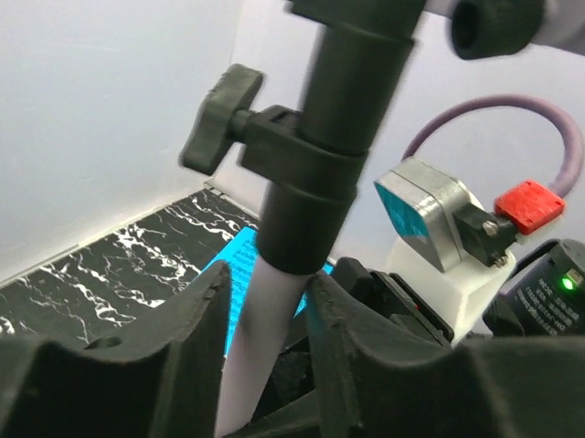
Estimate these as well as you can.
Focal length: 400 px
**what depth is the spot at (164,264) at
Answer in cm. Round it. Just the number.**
67

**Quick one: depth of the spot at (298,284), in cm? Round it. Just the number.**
12

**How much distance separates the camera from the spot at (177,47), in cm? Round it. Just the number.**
67

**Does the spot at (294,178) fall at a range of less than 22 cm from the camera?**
Yes.

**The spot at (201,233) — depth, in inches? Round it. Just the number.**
30

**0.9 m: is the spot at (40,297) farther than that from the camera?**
No.

